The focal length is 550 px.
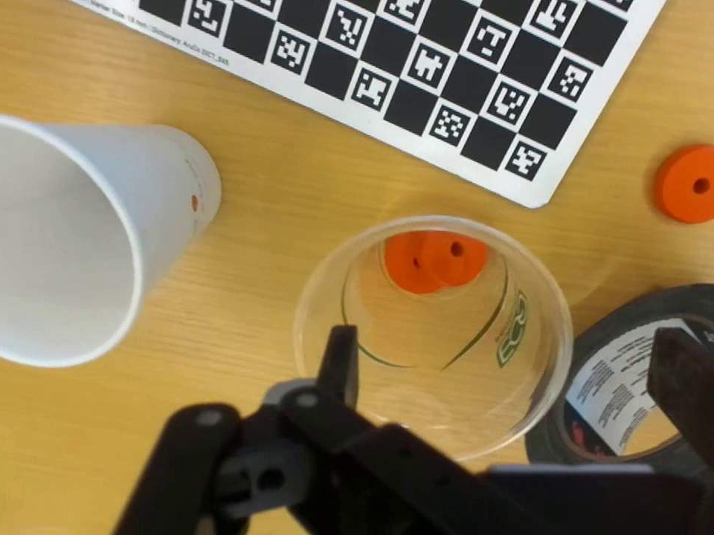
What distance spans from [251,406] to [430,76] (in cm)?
21.9

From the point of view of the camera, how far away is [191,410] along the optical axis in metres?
0.110

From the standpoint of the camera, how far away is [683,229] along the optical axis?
26.3 cm

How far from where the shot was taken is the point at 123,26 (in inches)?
10.48

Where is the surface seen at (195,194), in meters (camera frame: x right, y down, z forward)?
(-0.071, -0.033, 0.251)

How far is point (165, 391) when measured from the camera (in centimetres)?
34.4

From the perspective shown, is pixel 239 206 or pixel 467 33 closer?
pixel 467 33

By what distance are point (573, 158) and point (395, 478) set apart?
0.211 metres

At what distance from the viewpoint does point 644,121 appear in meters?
0.248

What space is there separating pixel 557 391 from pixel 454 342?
0.394ft

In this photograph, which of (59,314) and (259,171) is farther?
(259,171)

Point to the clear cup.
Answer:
(439,339)

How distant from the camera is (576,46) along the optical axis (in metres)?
0.230

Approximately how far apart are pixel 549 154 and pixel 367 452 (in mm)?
202

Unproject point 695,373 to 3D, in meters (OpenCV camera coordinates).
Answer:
(0.084, 0.026, 0.129)

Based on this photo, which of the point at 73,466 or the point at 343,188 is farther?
the point at 73,466

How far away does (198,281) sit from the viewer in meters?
0.312

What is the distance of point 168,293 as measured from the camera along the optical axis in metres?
0.318
